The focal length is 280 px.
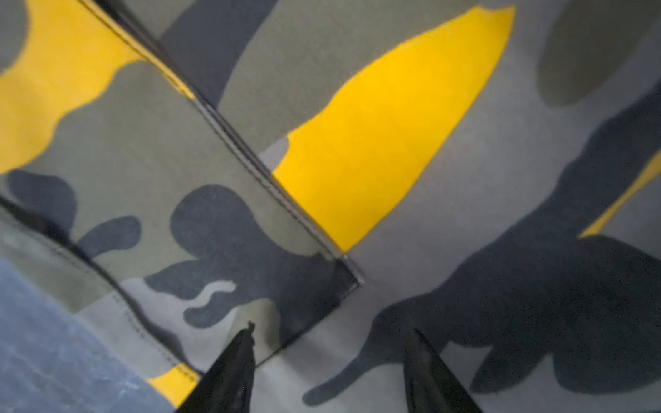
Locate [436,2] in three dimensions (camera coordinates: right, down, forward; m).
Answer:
(0.028, -0.051, 0.072)

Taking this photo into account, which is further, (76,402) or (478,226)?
(76,402)

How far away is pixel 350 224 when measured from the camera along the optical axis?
9.6cm

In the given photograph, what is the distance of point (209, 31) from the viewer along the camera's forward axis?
0.081 m

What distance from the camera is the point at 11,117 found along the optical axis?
9.7 centimetres

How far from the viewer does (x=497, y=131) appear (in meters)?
0.080

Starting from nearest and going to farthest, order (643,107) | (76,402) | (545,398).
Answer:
(643,107) → (545,398) → (76,402)

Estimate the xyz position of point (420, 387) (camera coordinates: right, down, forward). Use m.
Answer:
(0.023, 0.043, 0.074)

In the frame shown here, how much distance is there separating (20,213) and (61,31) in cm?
7.4

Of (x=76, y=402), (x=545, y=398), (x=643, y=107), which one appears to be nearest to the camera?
(x=643, y=107)

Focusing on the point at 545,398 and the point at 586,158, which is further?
the point at 545,398

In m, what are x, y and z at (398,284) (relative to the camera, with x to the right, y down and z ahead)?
(0.024, 0.025, 0.100)

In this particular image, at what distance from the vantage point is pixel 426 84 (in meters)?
0.079

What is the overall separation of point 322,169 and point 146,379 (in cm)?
12.8

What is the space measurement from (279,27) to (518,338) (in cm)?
12.1

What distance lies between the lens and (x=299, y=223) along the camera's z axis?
0.099 metres

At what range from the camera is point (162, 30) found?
3.26 inches

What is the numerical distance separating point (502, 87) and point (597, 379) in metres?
0.096

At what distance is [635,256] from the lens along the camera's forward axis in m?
0.085

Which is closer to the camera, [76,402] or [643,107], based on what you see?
[643,107]

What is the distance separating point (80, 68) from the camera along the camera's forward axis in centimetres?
8.9

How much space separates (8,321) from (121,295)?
7.4 centimetres

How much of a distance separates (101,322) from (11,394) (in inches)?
3.40
